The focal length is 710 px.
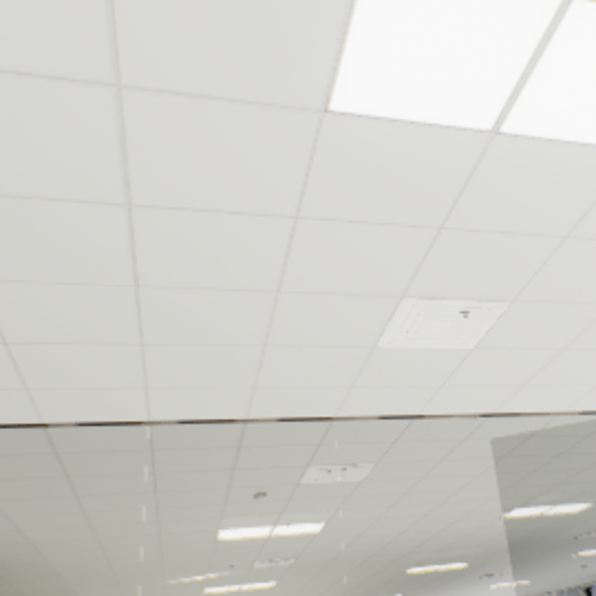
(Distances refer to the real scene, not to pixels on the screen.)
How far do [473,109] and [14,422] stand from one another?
2.97m

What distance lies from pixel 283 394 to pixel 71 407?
1.02 metres

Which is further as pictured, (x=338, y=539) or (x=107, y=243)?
(x=338, y=539)

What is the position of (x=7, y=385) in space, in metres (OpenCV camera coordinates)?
(-1.24, 0.39, 3.49)

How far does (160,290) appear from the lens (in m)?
2.77

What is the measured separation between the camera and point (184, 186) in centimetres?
222

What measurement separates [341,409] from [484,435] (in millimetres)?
1265

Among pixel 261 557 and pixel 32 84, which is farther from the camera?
pixel 261 557

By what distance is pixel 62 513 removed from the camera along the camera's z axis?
5683 mm

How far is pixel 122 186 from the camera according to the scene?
7.28 ft

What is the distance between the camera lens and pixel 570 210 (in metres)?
2.35

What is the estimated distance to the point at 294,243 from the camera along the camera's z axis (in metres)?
2.51

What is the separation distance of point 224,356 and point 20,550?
4446 millimetres

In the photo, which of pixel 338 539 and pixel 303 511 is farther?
pixel 338 539

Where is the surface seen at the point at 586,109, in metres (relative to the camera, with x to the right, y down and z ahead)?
(0.82, -0.54, 1.91)

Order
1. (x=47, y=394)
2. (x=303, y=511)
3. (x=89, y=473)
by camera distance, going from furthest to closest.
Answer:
(x=303, y=511) > (x=89, y=473) > (x=47, y=394)

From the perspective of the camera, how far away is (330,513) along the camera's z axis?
6.53 meters

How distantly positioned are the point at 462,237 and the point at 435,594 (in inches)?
576

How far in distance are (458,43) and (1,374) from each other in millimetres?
2519

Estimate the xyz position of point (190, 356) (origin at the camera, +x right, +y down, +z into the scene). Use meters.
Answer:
(-0.44, 0.26, 3.30)

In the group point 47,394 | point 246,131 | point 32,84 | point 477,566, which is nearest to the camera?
point 32,84

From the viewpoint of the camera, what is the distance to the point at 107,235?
2.44m

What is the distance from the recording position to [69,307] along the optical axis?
2.87m
